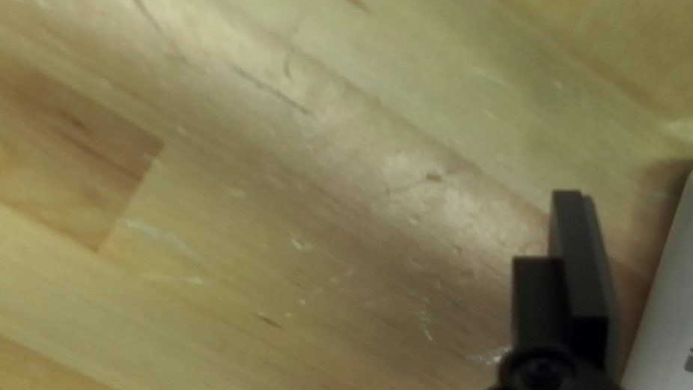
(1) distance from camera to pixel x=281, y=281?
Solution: 19.7 centimeters
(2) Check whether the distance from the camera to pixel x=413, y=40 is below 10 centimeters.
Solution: no
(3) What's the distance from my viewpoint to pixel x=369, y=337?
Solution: 20.1 centimeters
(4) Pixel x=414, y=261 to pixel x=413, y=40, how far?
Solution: 5.3 centimeters
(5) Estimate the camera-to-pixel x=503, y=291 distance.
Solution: 19.1 centimeters
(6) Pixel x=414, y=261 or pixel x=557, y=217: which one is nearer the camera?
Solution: pixel x=557, y=217
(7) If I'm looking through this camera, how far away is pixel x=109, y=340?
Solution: 21.0 centimeters
